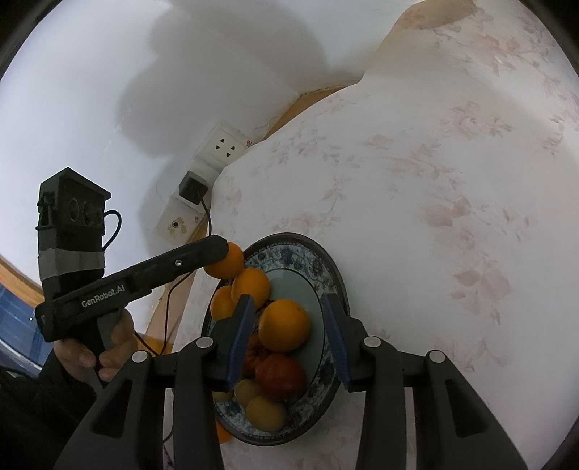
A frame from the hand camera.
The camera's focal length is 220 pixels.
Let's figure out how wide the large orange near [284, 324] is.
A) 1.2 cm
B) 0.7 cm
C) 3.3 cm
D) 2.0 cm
C)

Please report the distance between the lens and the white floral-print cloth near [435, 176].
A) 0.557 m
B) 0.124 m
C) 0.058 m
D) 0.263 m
B)

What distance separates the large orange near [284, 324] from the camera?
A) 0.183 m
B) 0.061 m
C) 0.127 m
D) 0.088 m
C)

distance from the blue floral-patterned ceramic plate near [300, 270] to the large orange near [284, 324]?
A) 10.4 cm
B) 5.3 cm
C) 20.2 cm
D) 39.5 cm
B)

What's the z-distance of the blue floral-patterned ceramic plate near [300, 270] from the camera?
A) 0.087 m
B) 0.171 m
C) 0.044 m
B)

